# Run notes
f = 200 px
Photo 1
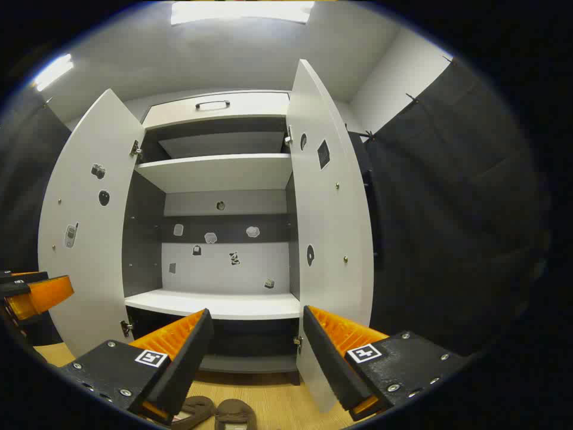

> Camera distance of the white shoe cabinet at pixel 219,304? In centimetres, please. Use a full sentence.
Along the camera's viewing axis, the white shoe cabinet at pixel 219,304 is 42 cm out.
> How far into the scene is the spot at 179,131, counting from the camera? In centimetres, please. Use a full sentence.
The photo places the spot at 179,131 at a depth of 47 cm.
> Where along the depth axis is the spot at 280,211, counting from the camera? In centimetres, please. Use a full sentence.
The spot at 280,211 appears at a camera distance of 71 cm.
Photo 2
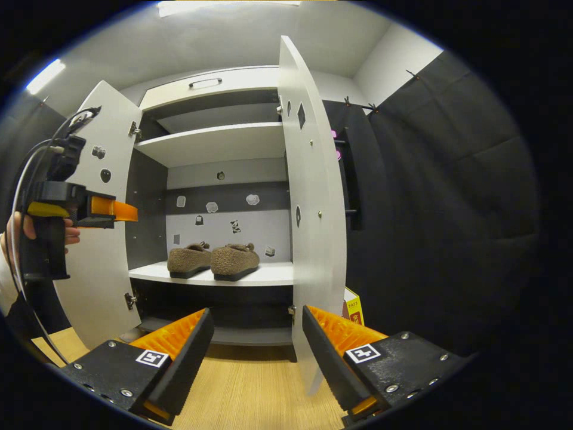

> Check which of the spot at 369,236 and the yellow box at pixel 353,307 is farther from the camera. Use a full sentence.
Comparing how far the spot at 369,236 and the yellow box at pixel 353,307 are from the camera, the farther is the spot at 369,236.
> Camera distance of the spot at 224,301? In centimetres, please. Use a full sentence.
The range from the camera to the spot at 224,301 is 62 cm.
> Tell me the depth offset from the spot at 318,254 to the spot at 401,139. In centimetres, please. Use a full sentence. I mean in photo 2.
The front-to-back separation from the spot at 318,254 back to the spot at 401,139 is 55 cm.
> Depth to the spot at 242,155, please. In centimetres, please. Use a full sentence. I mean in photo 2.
The distance between the lens and the spot at 242,155 is 63 cm.
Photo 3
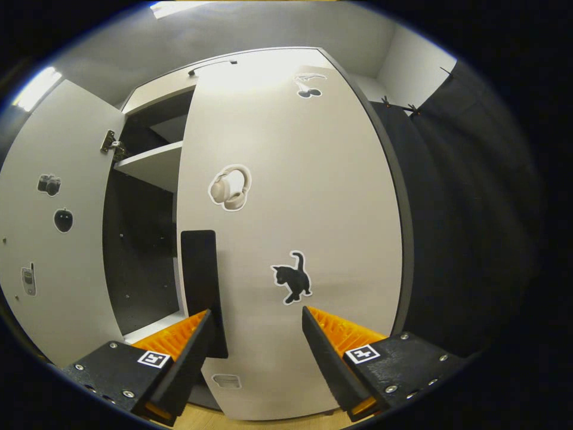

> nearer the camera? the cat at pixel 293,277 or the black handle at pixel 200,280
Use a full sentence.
Checking the cat at pixel 293,277 against the black handle at pixel 200,280, the one with less depth is the black handle.
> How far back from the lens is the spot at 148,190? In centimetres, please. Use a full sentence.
The spot at 148,190 has a depth from the camera of 38 cm.
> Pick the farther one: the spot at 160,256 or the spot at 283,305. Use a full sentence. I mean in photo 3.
Looking at the spot at 160,256 and the spot at 283,305, the one further back is the spot at 160,256.
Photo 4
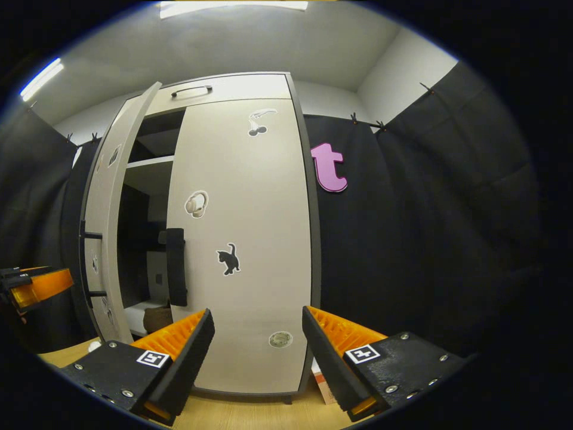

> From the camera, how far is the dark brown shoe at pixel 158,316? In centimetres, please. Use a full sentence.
The z-distance from the camera to the dark brown shoe at pixel 158,316 is 27 cm.
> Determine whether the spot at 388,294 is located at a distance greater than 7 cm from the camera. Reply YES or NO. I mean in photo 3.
YES
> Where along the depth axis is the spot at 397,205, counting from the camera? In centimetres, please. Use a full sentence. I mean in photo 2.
Measured from the camera, the spot at 397,205 is 83 cm away.
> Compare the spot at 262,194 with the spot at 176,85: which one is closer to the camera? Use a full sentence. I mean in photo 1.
Between the spot at 262,194 and the spot at 176,85, the lens is nearest to the spot at 262,194.
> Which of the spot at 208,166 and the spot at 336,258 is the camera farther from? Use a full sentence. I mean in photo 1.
Between the spot at 208,166 and the spot at 336,258, the more distant from the lens is the spot at 208,166.
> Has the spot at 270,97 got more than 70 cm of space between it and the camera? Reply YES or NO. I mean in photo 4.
NO
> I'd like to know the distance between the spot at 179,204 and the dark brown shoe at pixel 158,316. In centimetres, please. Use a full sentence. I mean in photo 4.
The real-world distance between the spot at 179,204 and the dark brown shoe at pixel 158,316 is approximately 27 cm.
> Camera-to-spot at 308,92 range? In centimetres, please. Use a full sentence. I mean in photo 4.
Along the camera's viewing axis, the spot at 308,92 is 138 cm out.
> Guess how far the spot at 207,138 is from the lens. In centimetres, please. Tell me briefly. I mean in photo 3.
The spot at 207,138 is at a depth of 20 cm.
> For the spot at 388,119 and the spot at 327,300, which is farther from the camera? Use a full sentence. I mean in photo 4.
Given the spot at 388,119 and the spot at 327,300, the farther one from the lens is the spot at 388,119.
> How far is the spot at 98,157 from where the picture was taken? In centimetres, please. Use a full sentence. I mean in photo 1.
The distance between the camera and the spot at 98,157 comes out to 24 cm.
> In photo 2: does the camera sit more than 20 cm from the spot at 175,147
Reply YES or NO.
YES
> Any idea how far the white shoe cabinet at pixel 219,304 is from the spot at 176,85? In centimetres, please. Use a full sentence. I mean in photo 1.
As the crow flies, the white shoe cabinet at pixel 219,304 to the spot at 176,85 is 205 cm.
